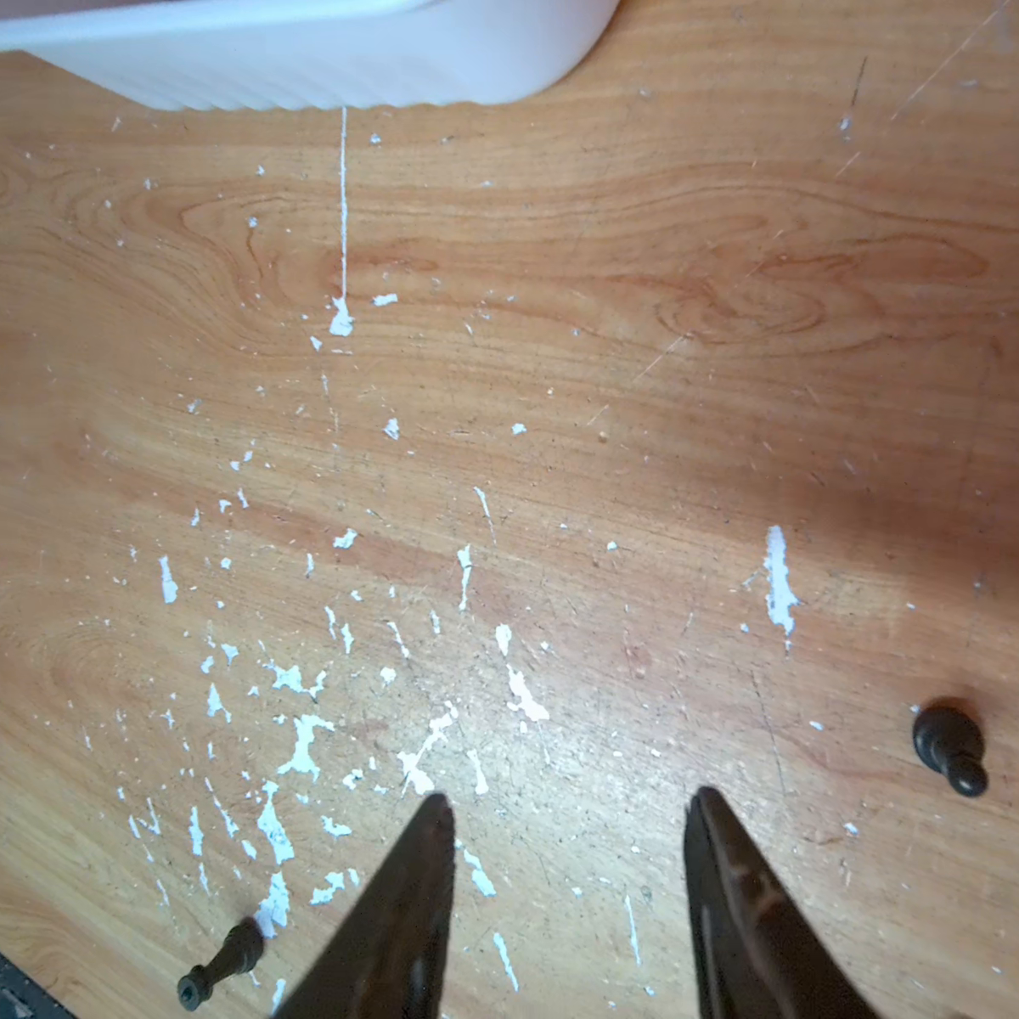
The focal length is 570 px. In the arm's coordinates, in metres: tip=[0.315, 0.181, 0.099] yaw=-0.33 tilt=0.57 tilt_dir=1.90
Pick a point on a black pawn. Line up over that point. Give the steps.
Black pawn: pixel (945, 730)
Spot straight below the gripper: (679, 668)
Gap right in the image ≈ 0.068 m
Gap up in the image ≈ -0.004 m
Image right, in the arm's axes = (cos(yaw), sin(yaw)) = (cos(-0.33), sin(-0.33)) = (0.946, -0.324)
Image up, in the arm's axes = (-sin(yaw), cos(yaw)) = (0.324, 0.946)
Move = gap right × image right + gap up × image up = 0.068 × (0.946, -0.324) + (-0.004) × (0.324, 0.946) = (0.063, -0.026) m
Goal = tip + move = (0.315, 0.181) + (0.063, -0.026) = (0.378, 0.155) m
Distance to move = √(0.063² + (-0.026)²) = 0.068 m
Already lined up (within 0.02 m)? 0.068 ≥ 0.02, so no
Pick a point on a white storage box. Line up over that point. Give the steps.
White storage box: pixel (204, 54)
Spot straight below the gripper: (679, 668)
Gap right in the image ≈ -0.128 m
Gap up in the image ≈ 0.167 m
Image right, in the arm's axes = (cos(yaw), sin(yaw)) = (cos(-0.33), sin(-0.33)) = (0.946, -0.324)
Image up, in the arm's axes = (-sin(yaw), cos(yaw)) = (0.324, 0.946)
Move = gap right × image right + gap up × image up = -0.128 × (0.946, -0.324) + 0.167 × (0.324, 0.946) = (-0.067, 0.199) m
Goal = tip + move = (0.315, 0.181) + (-0.067, 0.199) = (0.248, 0.380) m
Distance to move = √((-0.067)² + 0.199²) = 0.210 m
Already lined up (within 0.02 m)? 0.210 ≥ 0.02, so no
